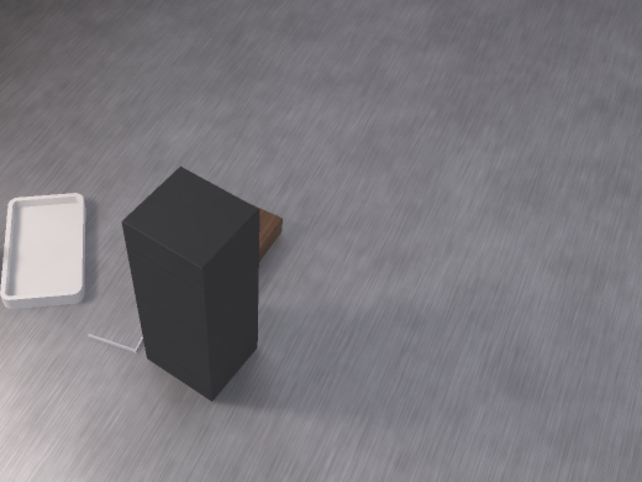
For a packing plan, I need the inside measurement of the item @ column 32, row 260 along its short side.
6.7 centimetres.
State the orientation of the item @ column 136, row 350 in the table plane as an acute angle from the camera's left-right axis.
18 deg.
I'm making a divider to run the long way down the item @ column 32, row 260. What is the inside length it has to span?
11.9 centimetres.
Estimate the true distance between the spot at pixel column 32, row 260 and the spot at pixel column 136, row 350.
14.9 centimetres.
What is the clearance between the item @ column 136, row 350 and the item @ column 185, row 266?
1.1 centimetres.
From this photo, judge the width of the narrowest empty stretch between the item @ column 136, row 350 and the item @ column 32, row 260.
3.9 centimetres.
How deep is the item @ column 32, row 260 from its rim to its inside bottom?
1.0 centimetres.
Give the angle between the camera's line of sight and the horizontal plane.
51 deg.
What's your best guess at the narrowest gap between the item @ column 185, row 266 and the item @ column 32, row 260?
9.2 centimetres.
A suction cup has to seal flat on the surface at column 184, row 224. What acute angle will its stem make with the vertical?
0 deg.
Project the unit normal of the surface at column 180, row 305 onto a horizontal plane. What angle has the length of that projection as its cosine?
0 deg.
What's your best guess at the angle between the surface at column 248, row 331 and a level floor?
90 deg.
